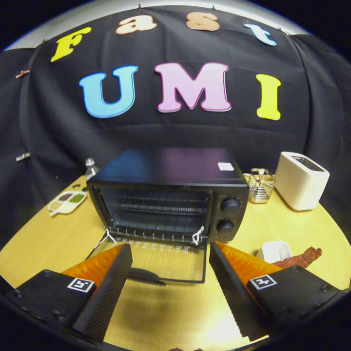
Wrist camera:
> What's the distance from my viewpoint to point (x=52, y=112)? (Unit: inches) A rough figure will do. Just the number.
25
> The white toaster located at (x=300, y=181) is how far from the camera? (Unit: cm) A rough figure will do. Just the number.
39
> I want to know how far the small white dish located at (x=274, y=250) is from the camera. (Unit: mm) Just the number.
259
